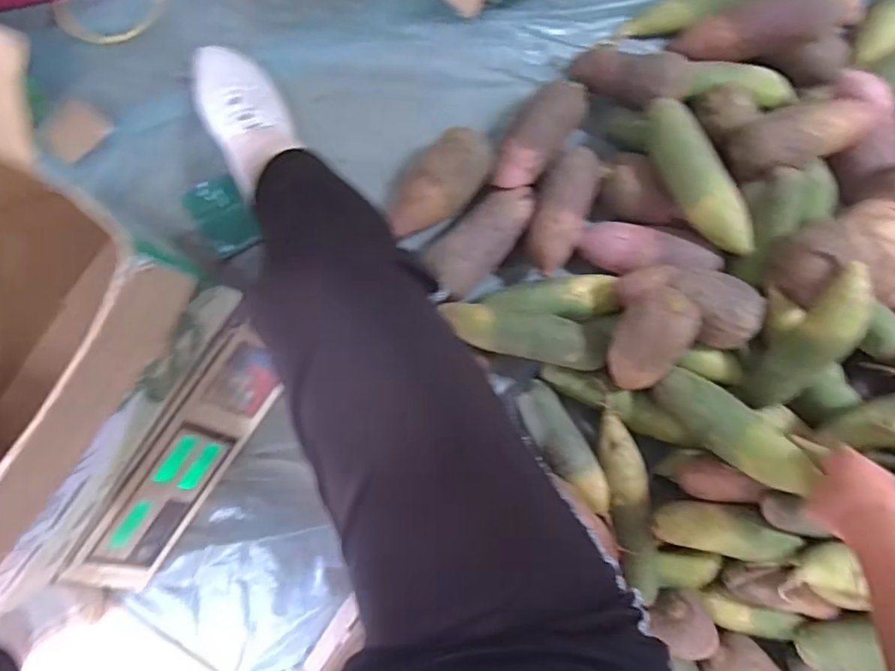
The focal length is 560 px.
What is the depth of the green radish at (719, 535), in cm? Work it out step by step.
Endpoints: (654, 513), (802, 546)
Physical size ~ 17.2 cm
Apparent size = sqrt((802 - 654)**2 + (546 - 513)**2) = 152 px
Distance from the camera = focal length * physical size / apparent size = 560 * 17.2 / 152 = 63.4 cm
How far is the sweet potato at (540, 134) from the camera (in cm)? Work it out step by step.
Endpoints: (578, 83), (495, 186)
Physical size ~ 16.0 cm
Apparent size = sqrt((578 - 495)**2 + (186 - 83)**2) = 132 px
Distance from the camera = focal length * physical size / apparent size = 560 * 16.0 / 132 = 67.9 cm
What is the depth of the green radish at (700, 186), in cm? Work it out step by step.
Endpoints: (651, 101), (742, 255)
Physical size ~ 21.2 cm
Apparent size = sqrt((742 - 651)**2 + (255 - 101)**2) = 179 px
Distance from the camera = focal length * physical size / apparent size = 560 * 21.2 / 179 = 66.3 cm
